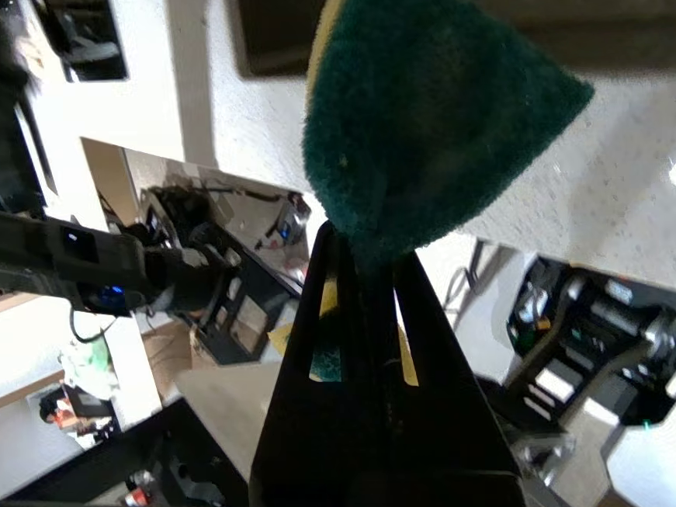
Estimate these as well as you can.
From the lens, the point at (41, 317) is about 313.0 cm away.
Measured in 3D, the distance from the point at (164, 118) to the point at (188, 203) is 202.6 cm.
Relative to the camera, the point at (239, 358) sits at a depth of 64.9 cm.
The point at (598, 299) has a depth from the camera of 96.5 cm.
